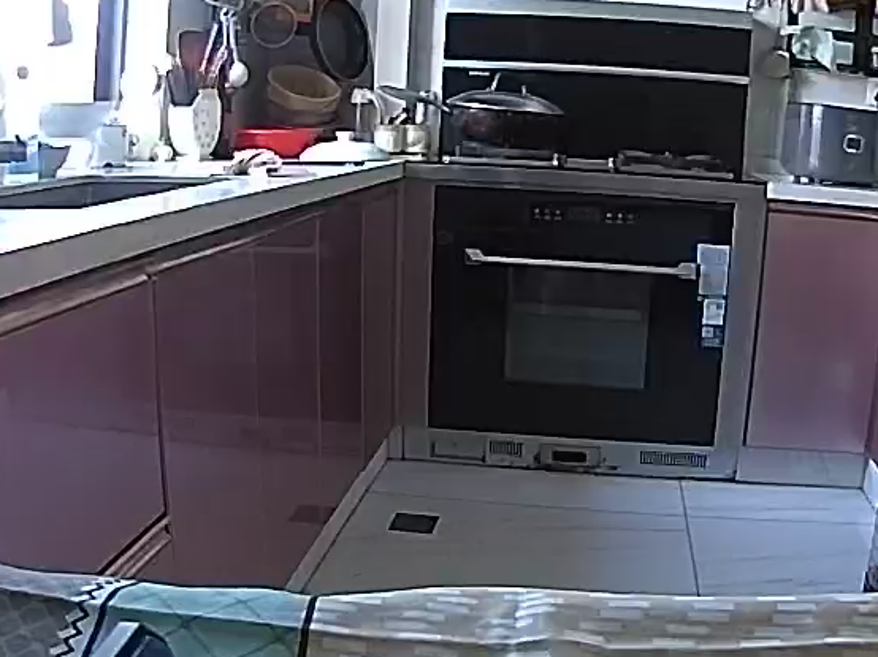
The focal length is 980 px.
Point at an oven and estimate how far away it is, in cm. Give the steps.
Location: (595, 306)
Edge pixels: (423, 309), (753, 331)
Size in the image = √((753 - 423)² + (331 - 309)²) = 331 px
Physical size ≈ 82.8 cm
Distance from the camera = focal length × physical size / size in the image = 980 × 82.8 / 331 = 245.1 cm
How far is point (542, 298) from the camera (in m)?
2.431
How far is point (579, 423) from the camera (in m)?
2.512
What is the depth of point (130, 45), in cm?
212.2
